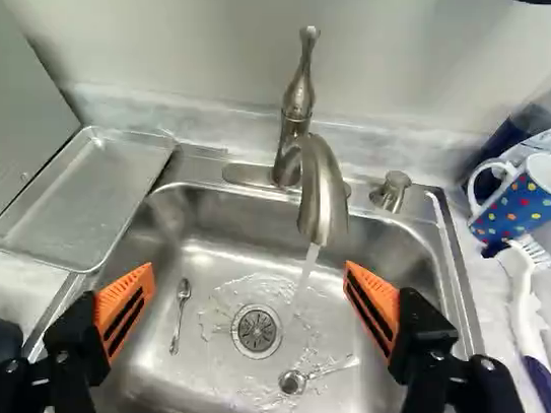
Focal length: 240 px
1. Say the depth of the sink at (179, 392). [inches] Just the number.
18.7
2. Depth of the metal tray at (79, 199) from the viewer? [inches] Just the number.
18.5
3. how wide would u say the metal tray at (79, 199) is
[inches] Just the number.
12.5
